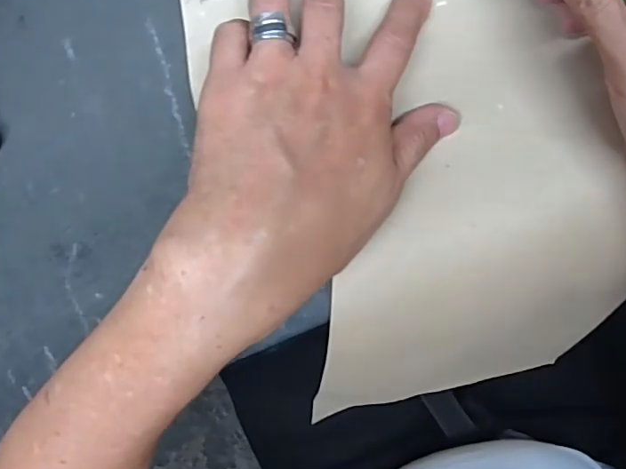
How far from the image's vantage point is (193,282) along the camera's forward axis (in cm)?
19.4

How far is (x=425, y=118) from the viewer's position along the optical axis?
259 mm

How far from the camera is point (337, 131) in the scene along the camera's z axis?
22.0cm

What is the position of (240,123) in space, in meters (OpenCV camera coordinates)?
(-0.028, -0.044, 0.214)

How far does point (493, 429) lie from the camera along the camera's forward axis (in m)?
0.421

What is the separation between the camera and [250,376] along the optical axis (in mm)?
475

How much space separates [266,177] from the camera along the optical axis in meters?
0.202

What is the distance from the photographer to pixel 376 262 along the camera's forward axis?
0.281 m

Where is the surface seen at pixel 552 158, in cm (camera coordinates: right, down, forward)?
(12.7, -4.2, 26.8)

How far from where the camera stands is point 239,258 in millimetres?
192

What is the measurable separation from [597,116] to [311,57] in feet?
0.519

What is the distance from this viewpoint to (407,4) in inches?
9.97

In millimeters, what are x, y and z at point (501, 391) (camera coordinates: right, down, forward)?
(159, 128, 424)
